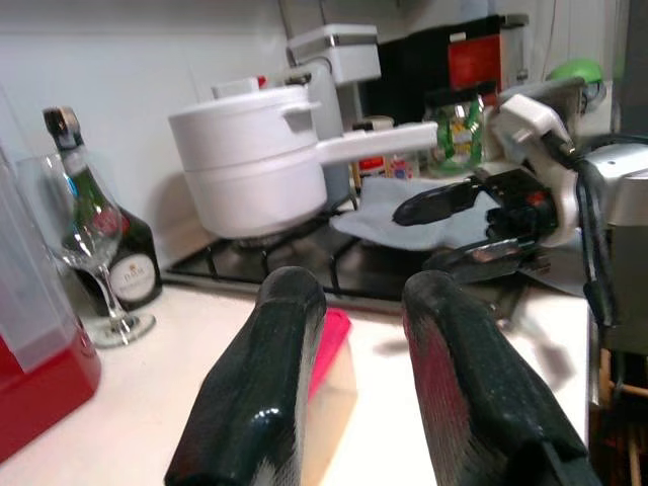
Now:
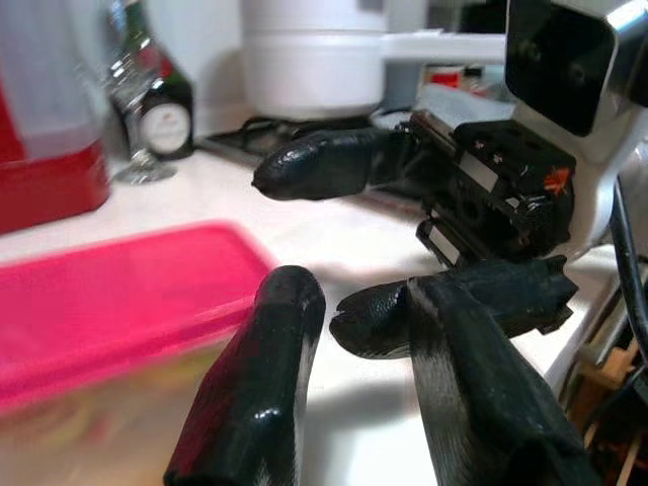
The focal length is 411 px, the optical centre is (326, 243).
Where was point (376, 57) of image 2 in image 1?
[315, 165]
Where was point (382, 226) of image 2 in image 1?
[381, 337]
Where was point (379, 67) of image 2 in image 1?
[319, 172]
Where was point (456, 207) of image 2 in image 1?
hidden
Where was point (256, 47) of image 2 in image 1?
[205, 181]
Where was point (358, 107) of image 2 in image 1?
[311, 212]
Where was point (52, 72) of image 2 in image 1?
[33, 278]
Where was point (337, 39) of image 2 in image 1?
[280, 161]
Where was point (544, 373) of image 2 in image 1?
hidden
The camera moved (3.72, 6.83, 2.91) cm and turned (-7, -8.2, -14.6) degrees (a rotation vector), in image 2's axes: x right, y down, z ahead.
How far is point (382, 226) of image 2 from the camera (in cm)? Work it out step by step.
Same point in image 1: (381, 337)
Lens distortion: small
Without the rotation = (381, 337) rotated by (7, 8.2, 14.6) degrees = (420, 306)
Shift in y = 306 - 226 = 80 px
Pixels from centre = 306 - 243 = 63 px
Depth = (focal length * move down - pixels from centre * move ahead) / shift = (411 * 6.83 - 63 * 2.91) / 80 = (2807.13 - 183.33) / 80 = 2623.8 / 80 = 32.8 cm
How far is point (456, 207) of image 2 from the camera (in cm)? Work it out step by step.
Same point in image 1: hidden, so can't triangulate
Estimated depth ~ 17.0 cm
